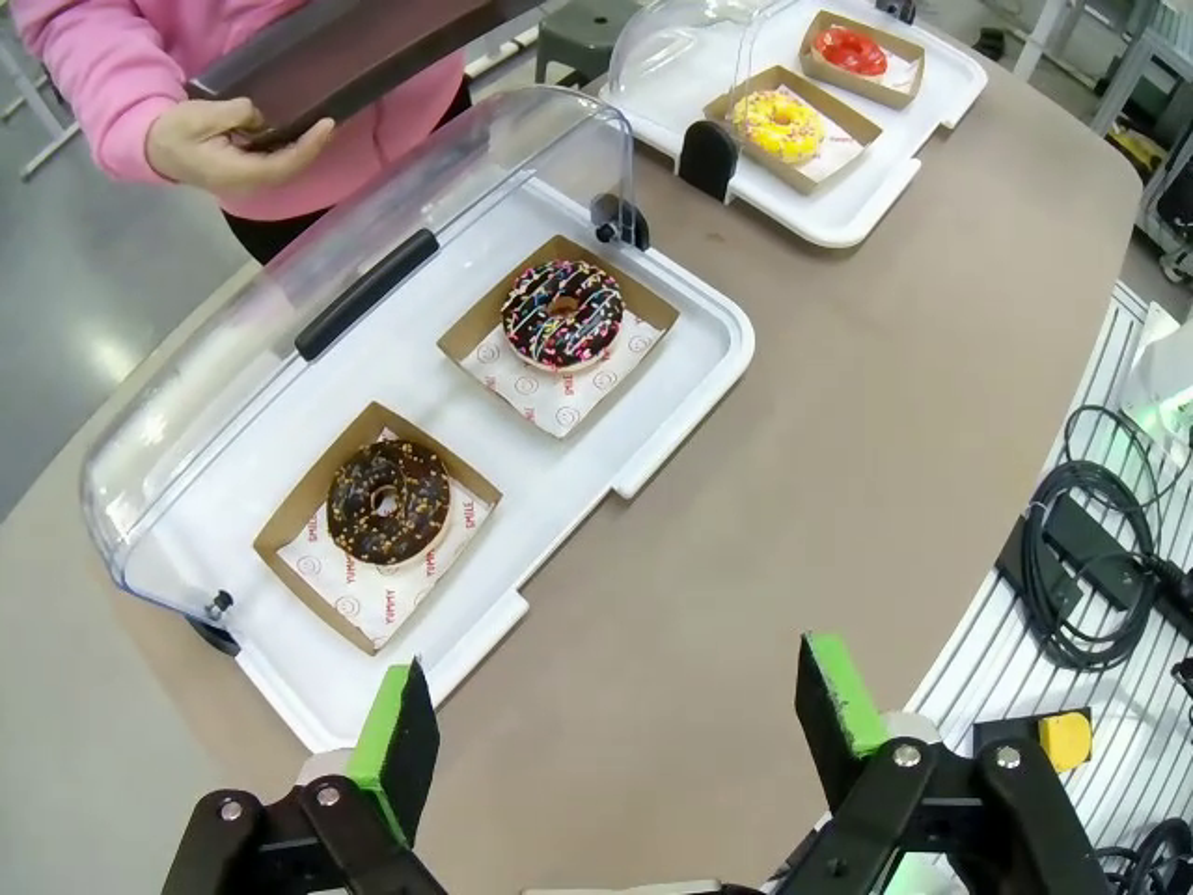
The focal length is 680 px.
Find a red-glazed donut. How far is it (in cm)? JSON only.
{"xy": [850, 51], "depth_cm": 64.3}
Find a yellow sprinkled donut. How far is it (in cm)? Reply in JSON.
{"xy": [776, 122], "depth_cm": 59.7}
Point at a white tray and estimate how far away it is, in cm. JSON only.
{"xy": [312, 675], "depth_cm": 43.2}
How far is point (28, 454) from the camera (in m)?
1.44
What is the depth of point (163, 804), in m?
1.05
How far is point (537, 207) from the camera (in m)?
0.58
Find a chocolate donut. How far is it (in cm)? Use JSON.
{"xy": [386, 474], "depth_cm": 45.7}
